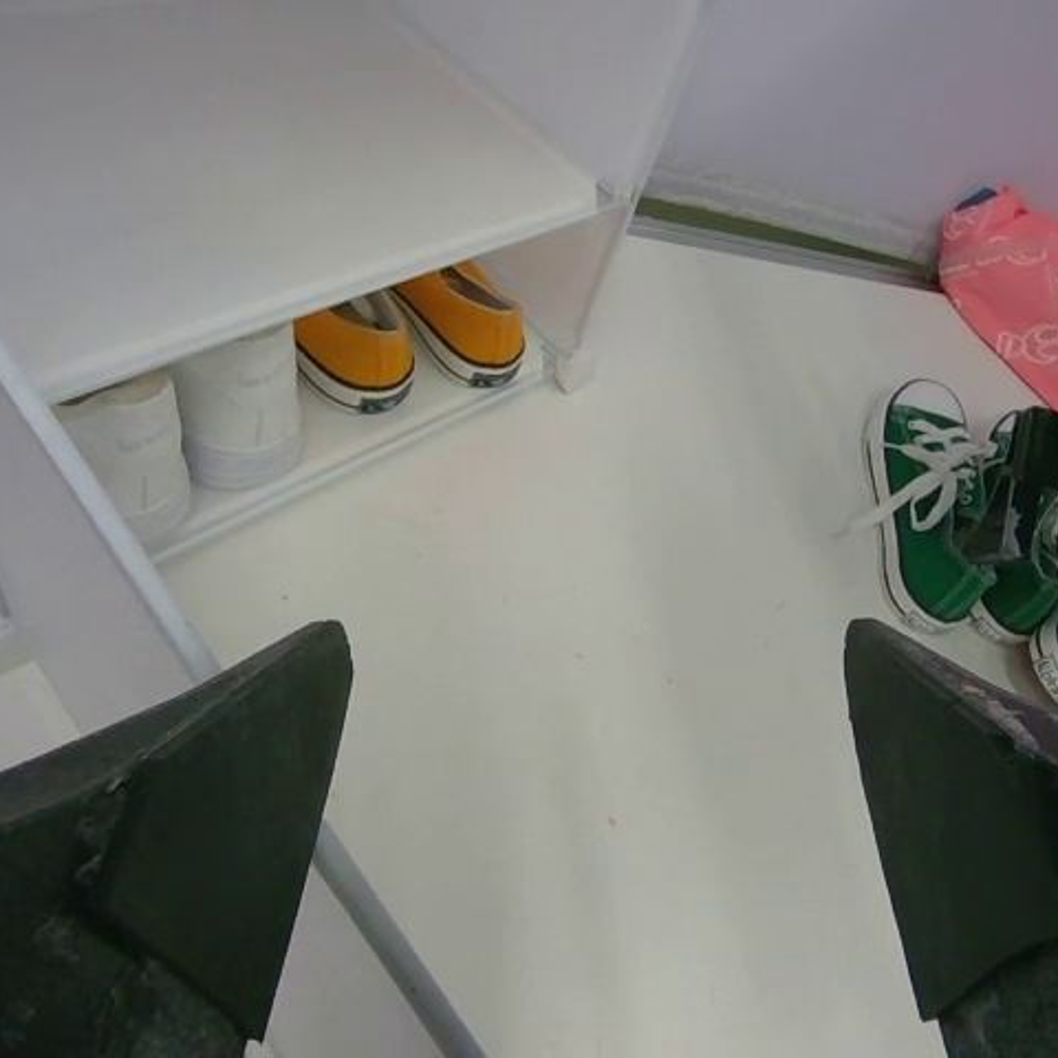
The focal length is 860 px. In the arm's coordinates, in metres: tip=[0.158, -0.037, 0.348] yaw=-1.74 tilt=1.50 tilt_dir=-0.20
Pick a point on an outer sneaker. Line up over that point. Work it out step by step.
Outer sneaker: at (122, 428)
Spot straight below the gripper: (356, 951)
Offset right in the image ≈ -0.152 m
Offset up in the image ≈ 0.200 m
Image right, in the arm's axes = (cos(yaw), sin(yaw)) = (cos(-1.74), sin(-1.74)) = (-0.168, -0.986)
Image up, in the arm's axes = (-sin(yaw), cos(yaw)) = (0.986, -0.168)
Move = offset right · image right + offset up · image up = -0.152 · (-0.168, -0.986) + 0.200 · (0.986, -0.168) = (0.223, 0.116) m
Goal = tip + move = (0.158, -0.037) + (0.223, 0.116) = (0.381, 0.079) m
Length of the move = √(0.223² + 0.116²) = 0.251 m
Lined up before moving (within 0.02 m)? 0.251 ≥ 0.02, so no
